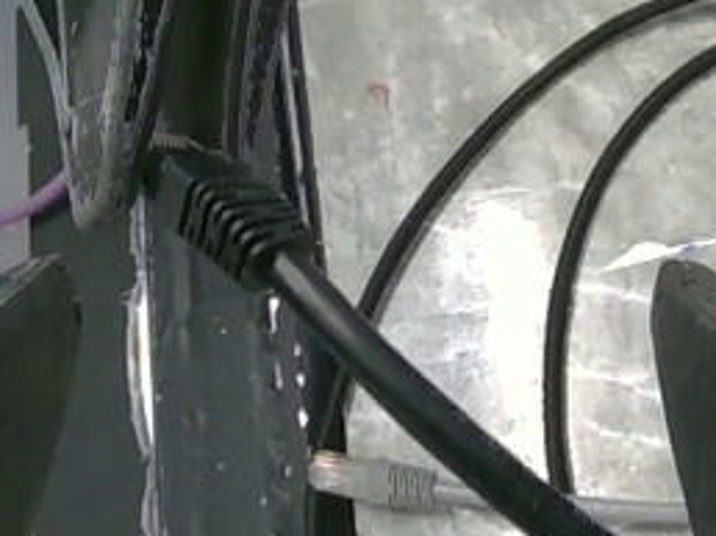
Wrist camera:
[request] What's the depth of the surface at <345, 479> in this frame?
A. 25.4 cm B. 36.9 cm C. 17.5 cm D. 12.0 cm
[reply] B.
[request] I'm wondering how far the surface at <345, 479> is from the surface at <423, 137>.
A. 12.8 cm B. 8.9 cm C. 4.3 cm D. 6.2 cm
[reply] A.
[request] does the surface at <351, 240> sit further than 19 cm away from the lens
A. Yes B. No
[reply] A.
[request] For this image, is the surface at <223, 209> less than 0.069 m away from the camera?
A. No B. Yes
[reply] A.
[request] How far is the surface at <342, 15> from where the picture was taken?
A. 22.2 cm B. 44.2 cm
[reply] B.
